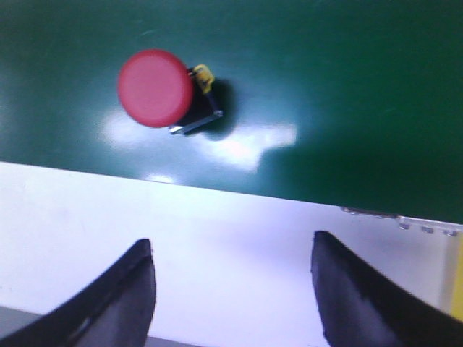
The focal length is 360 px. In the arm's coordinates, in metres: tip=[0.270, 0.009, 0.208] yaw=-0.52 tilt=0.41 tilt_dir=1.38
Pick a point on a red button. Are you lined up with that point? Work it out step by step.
Red button: at (155, 86)
Where the gripper would land: (267, 208)
Gap right in the picture ≈ -0.044 m
Gap up in the picture ≈ 0.071 m
Picture right, in the arm's axes = (cos(yaw), sin(yaw)) = (cos(-0.52), sin(-0.52)) = (0.868, -0.497)
Picture up, in the arm's axes = (-sin(yaw), cos(yaw)) = (0.497, 0.868)
Move = gap right * picture right + gap up * picture up = -0.044 * (0.868, -0.497) + 0.071 * (0.497, 0.868) = (-0.003, 0.083) m
Goal = tip + move = (0.270, 0.009) + (-0.003, 0.083) = (0.267, 0.092) m
Length of the move = sqrt((-0.003)^2 + 0.083^2) = 0.083 m
Lined up (within 0.02 m)? 0.083 >= 0.02, so no
